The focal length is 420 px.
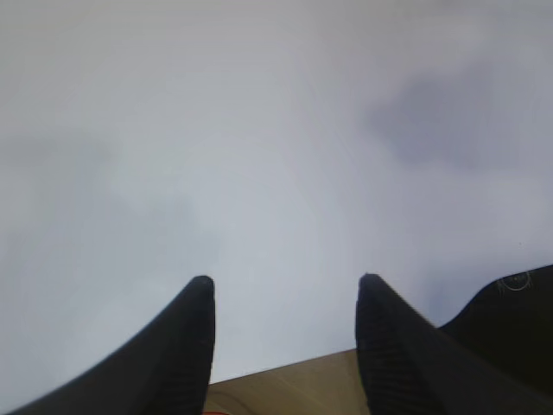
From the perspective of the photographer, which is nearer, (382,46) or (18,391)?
(382,46)

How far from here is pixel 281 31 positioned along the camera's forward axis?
1.196 ft

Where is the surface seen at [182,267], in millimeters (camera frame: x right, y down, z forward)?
(-80, 63, 362)

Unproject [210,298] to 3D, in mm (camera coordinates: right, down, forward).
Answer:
(-17, 27, 109)

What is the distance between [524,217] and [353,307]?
0.476 ft

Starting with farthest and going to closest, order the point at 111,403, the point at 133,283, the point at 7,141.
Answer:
1. the point at 7,141
2. the point at 133,283
3. the point at 111,403

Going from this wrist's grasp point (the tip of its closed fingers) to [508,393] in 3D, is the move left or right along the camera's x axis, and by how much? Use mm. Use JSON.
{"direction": "right", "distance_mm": 33}

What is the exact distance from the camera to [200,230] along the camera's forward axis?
14.26 inches

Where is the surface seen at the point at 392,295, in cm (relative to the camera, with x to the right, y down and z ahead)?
(2.8, 2.5, 10.4)

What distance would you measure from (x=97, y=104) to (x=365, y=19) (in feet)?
0.81

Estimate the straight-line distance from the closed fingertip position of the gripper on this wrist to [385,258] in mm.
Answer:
231

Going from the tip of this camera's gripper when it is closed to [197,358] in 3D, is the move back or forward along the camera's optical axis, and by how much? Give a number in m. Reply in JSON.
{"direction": "back", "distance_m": 0.022}

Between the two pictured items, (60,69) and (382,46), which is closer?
(382,46)

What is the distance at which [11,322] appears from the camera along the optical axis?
384 mm

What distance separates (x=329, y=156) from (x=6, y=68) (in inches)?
12.51

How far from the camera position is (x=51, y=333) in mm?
377

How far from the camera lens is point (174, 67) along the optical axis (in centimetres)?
37.8

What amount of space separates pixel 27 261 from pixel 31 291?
0.03 metres

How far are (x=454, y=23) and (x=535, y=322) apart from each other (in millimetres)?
236

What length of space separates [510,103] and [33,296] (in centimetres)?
43.1

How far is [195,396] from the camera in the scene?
98 millimetres

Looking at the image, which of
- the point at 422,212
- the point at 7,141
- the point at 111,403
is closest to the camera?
the point at 111,403

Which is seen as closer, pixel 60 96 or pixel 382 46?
pixel 382 46

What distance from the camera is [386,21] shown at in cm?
35.0

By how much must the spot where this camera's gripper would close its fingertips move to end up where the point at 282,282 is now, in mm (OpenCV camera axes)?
(3, 41, 227)

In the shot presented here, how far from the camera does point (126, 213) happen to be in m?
0.38

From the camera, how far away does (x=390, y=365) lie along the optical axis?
3.53 inches
